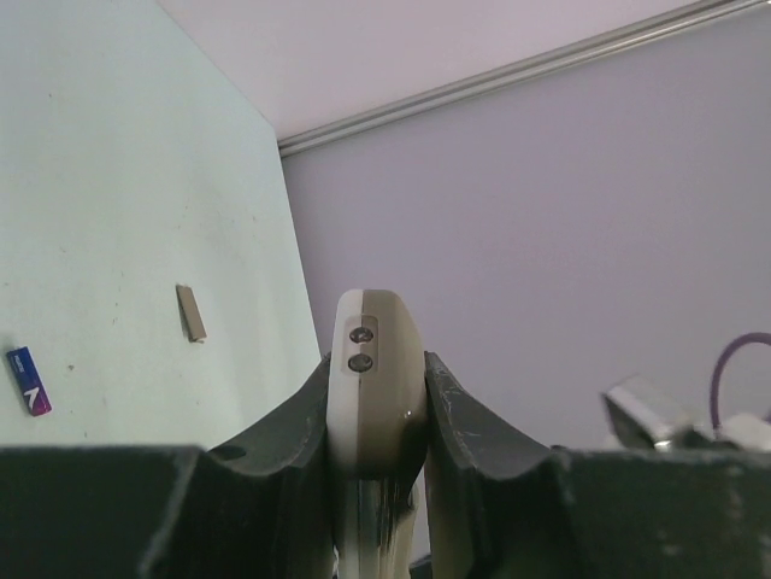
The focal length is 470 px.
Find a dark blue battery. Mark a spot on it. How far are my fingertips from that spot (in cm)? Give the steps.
Where the fingertips would meet: pixel (383, 349), depth ~ 14.9 cm
Dark blue battery: pixel (19, 358), depth ~ 27.9 cm
Forward = object depth - fingertip depth = 27.9 - 14.9 = 13.0 cm
Right of the fingertips ~ -21.9 cm
Down from the fingertips ~ 2.1 cm
Distance = sqrt(forward**2 + right**2 + down**2) = sqrt(13.0**2 + (-21.9)**2 + 2.1**2) = 25.6 cm
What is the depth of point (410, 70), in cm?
80.9
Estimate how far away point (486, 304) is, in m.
0.849
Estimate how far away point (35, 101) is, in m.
0.345
